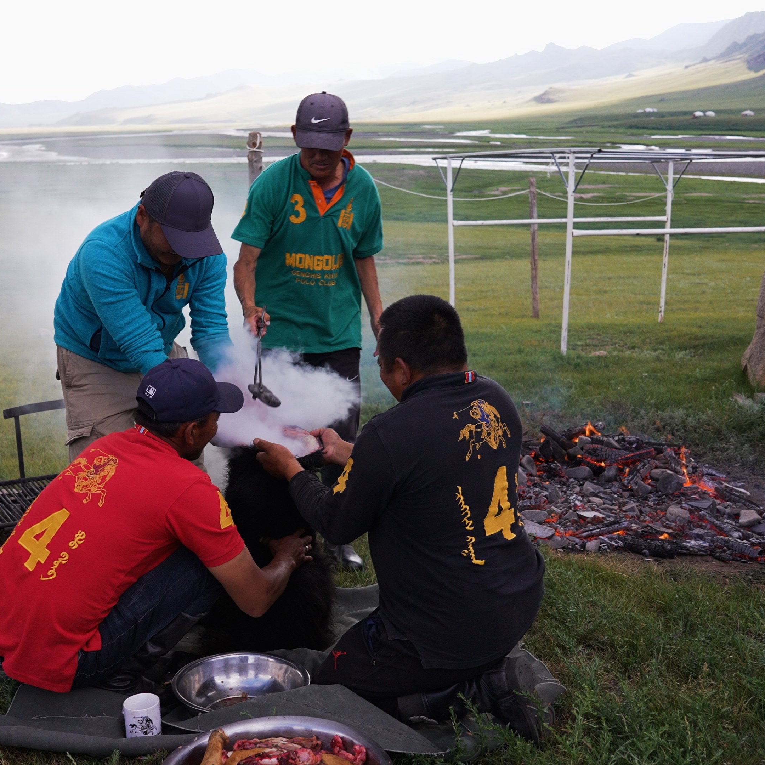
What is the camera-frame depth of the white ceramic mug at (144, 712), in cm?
307.6
